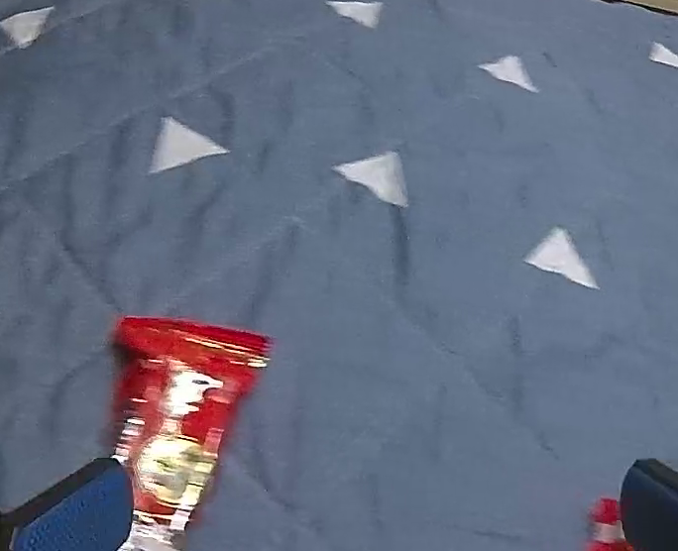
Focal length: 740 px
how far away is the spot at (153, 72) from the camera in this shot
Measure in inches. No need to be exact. Approximately 16 in.
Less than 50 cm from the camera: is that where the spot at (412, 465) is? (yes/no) yes
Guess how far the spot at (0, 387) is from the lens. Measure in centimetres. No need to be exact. I'd say 26 cm.
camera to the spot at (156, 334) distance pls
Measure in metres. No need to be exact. Roughly 0.28 m.
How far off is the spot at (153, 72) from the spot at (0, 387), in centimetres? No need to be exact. About 21 cm, straight-line.
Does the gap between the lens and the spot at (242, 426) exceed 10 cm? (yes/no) yes
